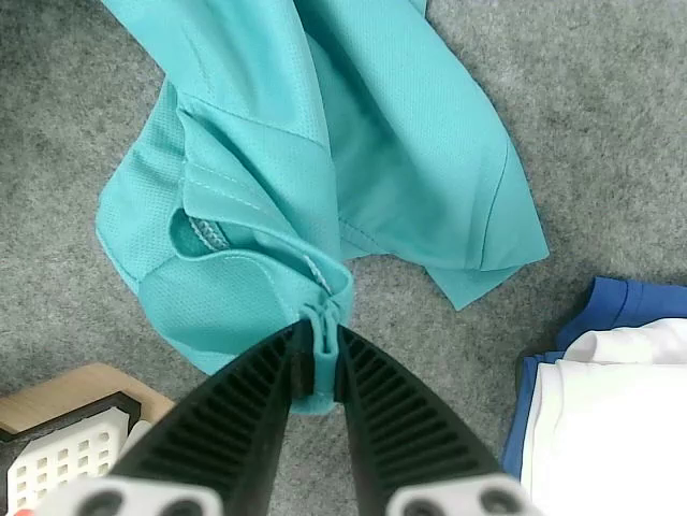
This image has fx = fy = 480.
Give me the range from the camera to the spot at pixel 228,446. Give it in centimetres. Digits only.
8.8

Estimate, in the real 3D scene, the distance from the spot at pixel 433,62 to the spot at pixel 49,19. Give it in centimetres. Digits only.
16.8

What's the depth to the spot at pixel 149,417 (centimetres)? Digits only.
25.9

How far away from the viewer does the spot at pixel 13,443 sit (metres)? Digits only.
0.250

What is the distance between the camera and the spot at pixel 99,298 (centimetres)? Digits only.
24.0

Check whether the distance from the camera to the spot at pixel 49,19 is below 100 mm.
no

